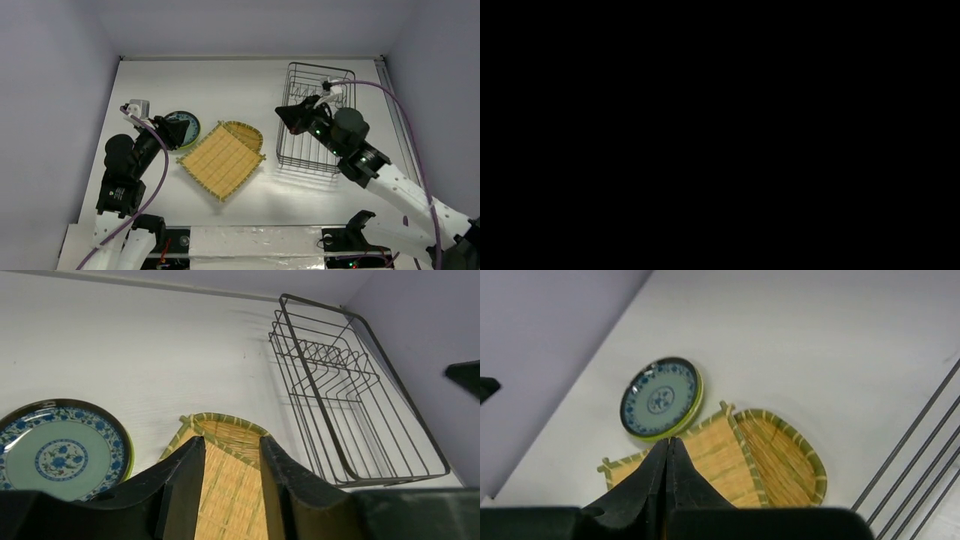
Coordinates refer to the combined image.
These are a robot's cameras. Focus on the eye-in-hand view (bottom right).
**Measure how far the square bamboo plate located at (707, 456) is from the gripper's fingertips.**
30.3 centimeters

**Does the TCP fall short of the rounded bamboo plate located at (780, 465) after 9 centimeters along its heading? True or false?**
True

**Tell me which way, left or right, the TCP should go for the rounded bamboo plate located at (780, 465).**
Right

